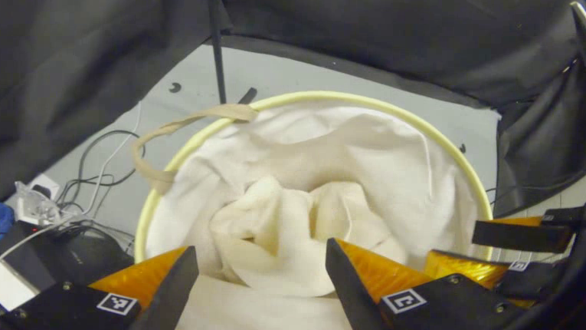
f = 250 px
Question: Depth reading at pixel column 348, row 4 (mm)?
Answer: About 661 millimetres

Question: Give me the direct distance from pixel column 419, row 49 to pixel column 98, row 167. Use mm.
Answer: About 1259 millimetres

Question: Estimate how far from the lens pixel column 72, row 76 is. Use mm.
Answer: About 460 millimetres

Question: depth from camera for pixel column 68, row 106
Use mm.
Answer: About 508 millimetres

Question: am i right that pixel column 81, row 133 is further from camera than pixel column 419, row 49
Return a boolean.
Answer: False

